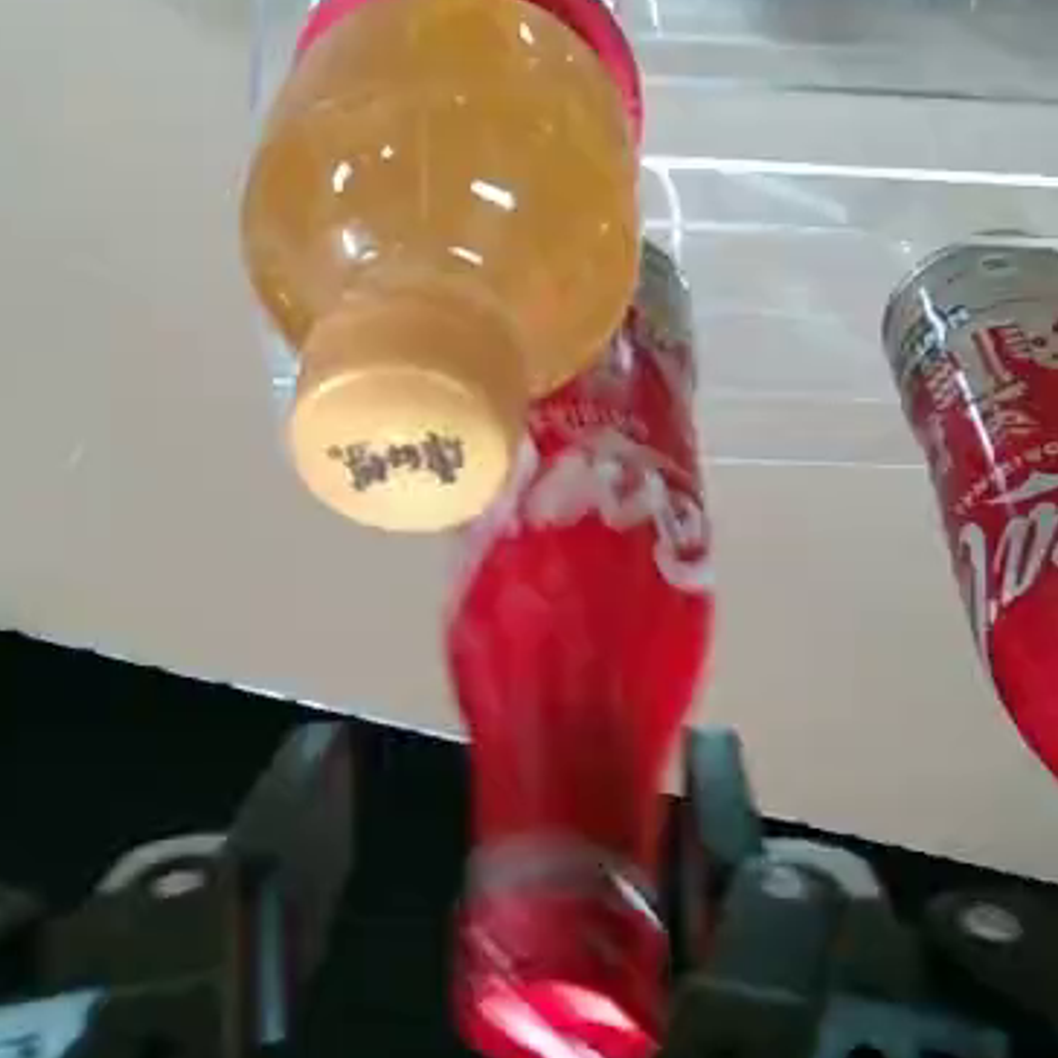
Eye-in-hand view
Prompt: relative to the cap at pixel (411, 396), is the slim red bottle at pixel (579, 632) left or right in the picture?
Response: right

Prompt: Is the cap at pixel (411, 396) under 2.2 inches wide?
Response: yes

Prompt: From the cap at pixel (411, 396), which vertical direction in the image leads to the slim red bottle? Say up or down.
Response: down

